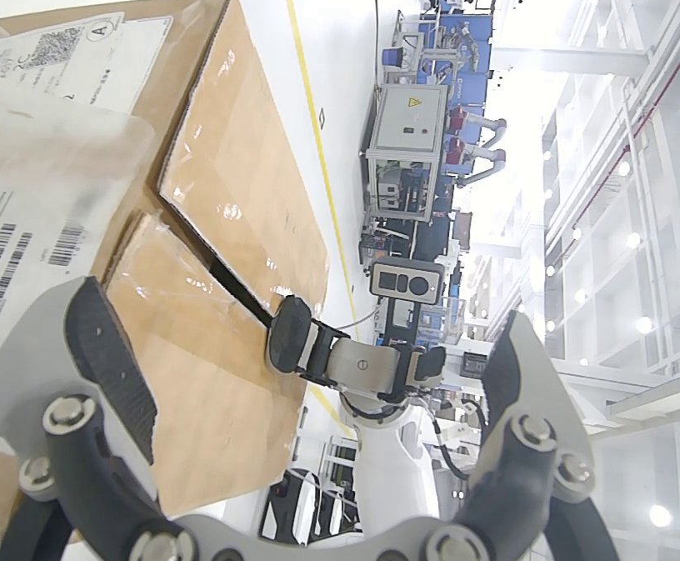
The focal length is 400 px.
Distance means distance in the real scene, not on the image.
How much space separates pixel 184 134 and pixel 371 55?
4921 millimetres

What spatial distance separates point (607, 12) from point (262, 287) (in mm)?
9179

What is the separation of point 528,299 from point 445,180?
12.017 ft

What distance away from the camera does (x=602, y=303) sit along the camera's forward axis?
6.99 m

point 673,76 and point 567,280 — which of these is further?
point 567,280

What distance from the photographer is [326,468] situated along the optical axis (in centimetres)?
474.9

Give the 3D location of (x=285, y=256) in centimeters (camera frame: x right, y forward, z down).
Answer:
(-4.2, 30.8, -1.9)

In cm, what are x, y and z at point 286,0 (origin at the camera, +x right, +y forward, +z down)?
(-28.4, 209.1, -148.6)

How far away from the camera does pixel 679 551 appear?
496.5cm

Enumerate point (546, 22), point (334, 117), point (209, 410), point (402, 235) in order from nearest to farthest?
point (209, 410)
point (334, 117)
point (402, 235)
point (546, 22)

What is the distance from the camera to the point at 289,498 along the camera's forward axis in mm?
2790

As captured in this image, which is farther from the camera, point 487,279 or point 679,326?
point 487,279

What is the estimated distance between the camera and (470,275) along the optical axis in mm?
7695

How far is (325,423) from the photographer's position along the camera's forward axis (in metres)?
4.40

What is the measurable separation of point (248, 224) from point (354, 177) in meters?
4.30

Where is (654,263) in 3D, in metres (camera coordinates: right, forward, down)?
(4.744, 6.068, -0.249)

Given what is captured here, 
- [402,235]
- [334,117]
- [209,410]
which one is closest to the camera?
[209,410]

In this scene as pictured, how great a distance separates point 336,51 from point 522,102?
17.531ft

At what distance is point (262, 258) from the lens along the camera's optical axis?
0.27 m

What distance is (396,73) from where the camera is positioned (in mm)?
5265

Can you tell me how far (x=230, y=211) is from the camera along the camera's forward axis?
212 millimetres

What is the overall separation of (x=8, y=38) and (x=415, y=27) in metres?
7.08

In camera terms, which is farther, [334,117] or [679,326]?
[679,326]
